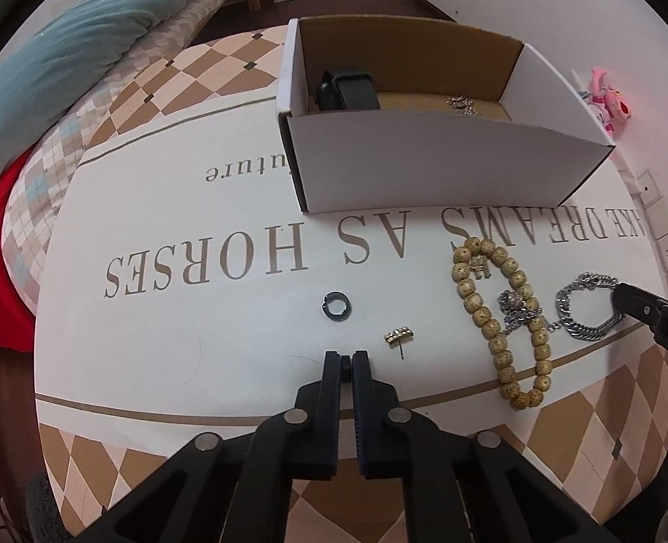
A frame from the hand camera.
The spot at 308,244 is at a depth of 15.4 centimetres.
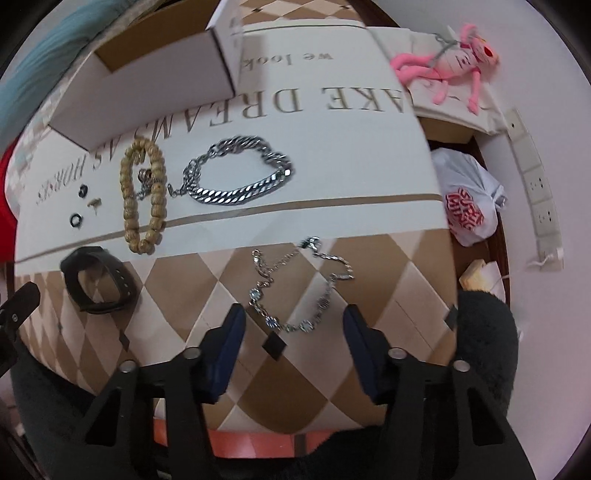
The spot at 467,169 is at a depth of 44.5 centimetres.
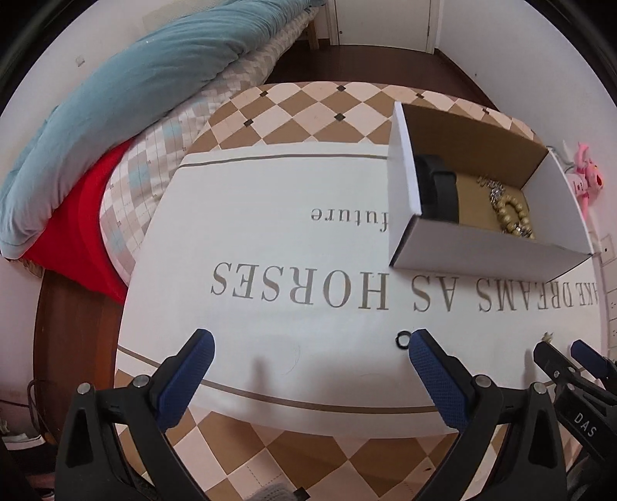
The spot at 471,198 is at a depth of 18.9 centimetres.
